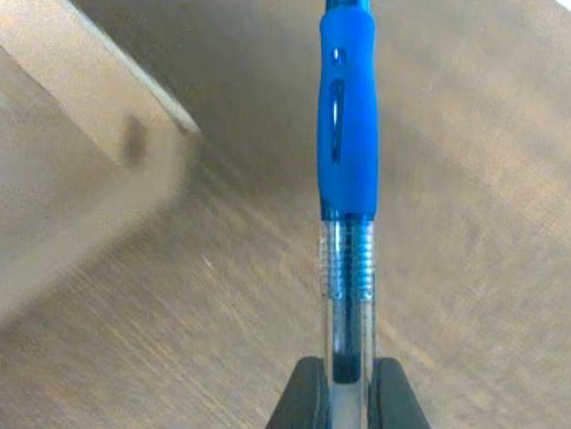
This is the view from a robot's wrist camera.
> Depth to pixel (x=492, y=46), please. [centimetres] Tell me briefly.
The camera sees pixel (x=492, y=46) at a depth of 29.2 centimetres.
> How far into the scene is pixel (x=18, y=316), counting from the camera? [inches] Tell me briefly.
Pixel (x=18, y=316) appears at a camera distance of 9.1 inches.
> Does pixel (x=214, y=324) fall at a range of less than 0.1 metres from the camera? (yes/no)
No.
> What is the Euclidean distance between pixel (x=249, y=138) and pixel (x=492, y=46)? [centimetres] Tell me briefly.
The actual distance between pixel (x=249, y=138) and pixel (x=492, y=46) is close to 15.4 centimetres.
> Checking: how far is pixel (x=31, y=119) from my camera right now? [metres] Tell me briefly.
From where the picture was taken, pixel (x=31, y=119) is about 0.260 metres away.
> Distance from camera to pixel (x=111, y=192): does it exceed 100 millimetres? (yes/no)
Yes.
